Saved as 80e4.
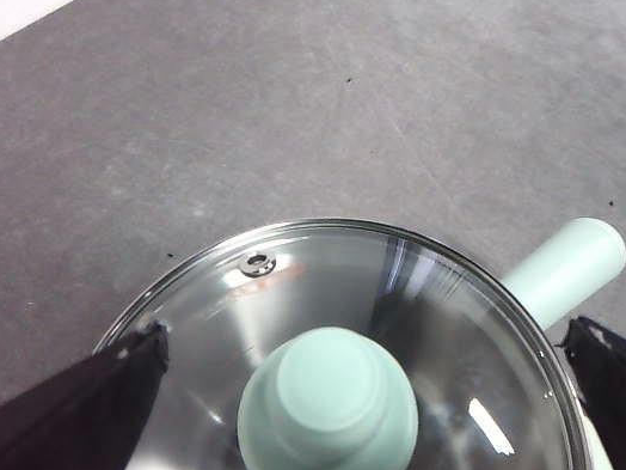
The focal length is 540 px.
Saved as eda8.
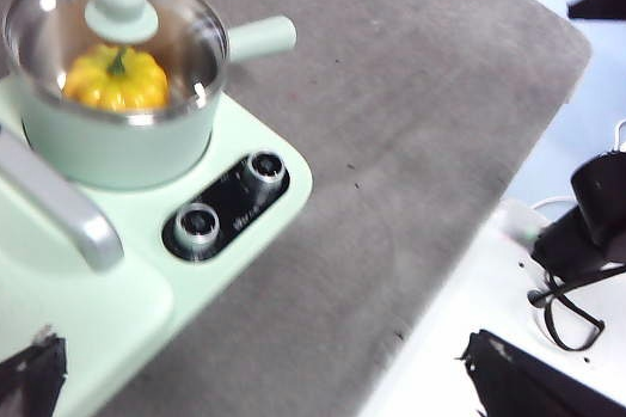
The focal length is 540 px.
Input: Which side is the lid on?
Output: Left.
